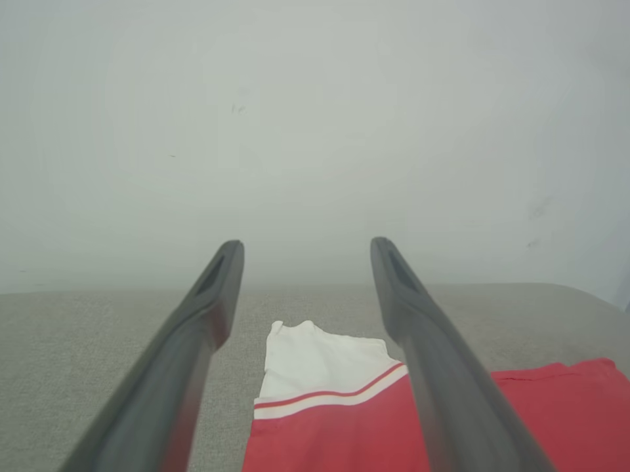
The distance between the camera and the garment seen at (336, 399) comes out to 303 mm.
Measured from the camera, the surface at (390, 110) is 610 mm away.
In camera coordinates, the surface at (26, 372) has a depth of 297 mm.
As for the surface at (180, 417) and the surface at (469, 264), the farther away is the surface at (469, 264).
